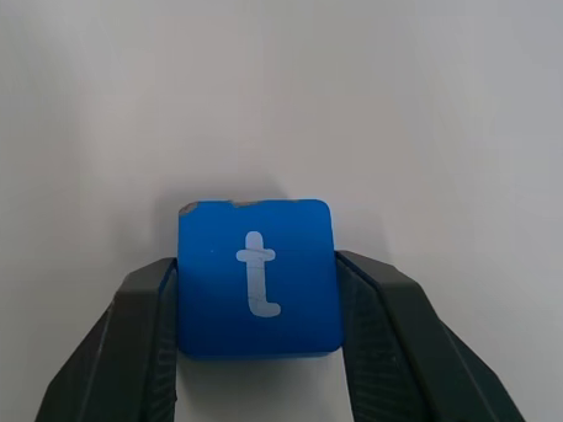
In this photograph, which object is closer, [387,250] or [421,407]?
[421,407]

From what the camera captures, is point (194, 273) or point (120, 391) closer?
point (120, 391)

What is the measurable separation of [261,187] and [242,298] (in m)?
0.036

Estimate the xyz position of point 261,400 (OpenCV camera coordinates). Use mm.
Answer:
(-4, 40, 101)

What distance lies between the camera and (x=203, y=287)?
0.300ft

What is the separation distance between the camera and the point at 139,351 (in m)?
0.063

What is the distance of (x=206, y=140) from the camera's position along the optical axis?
0.122m

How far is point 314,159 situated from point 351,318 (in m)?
0.049

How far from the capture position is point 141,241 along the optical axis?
0.109 m

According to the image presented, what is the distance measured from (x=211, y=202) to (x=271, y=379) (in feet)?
0.133

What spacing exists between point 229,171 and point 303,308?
0.141 ft

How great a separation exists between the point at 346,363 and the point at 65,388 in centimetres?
5.1

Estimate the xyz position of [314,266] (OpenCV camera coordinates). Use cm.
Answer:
(0.6, 1.1, 9.5)

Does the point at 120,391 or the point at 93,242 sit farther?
the point at 93,242

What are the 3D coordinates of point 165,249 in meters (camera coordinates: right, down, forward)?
(-0.027, 0.009, 0.110)

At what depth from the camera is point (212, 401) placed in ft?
0.325

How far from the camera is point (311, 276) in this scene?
94 millimetres

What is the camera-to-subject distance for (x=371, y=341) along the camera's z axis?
7.6 cm

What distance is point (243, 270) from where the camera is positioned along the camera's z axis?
0.305ft

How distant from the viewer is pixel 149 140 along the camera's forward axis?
120 millimetres

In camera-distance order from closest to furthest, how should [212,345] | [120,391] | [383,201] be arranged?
[120,391] < [212,345] < [383,201]

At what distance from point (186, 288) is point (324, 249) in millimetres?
28

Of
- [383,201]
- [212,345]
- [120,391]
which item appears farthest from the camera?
[383,201]
